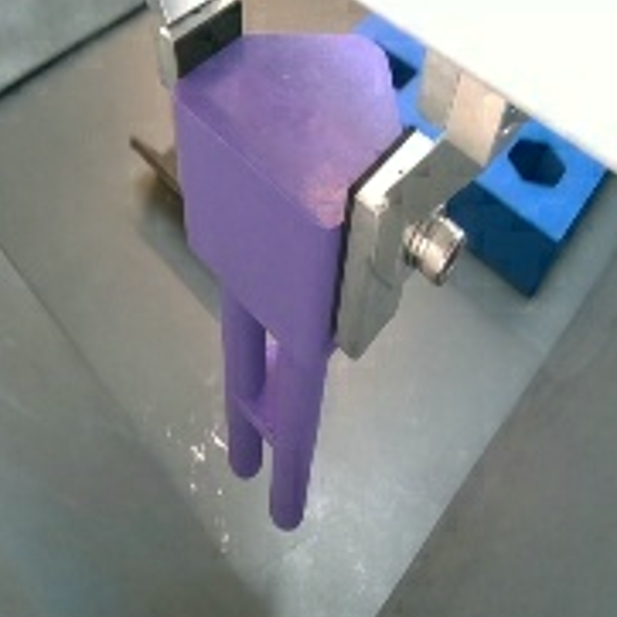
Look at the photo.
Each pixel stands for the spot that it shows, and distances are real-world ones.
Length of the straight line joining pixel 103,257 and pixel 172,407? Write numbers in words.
five inches
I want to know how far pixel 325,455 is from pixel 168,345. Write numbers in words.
five inches
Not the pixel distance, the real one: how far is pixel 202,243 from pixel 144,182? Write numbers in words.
thirteen inches
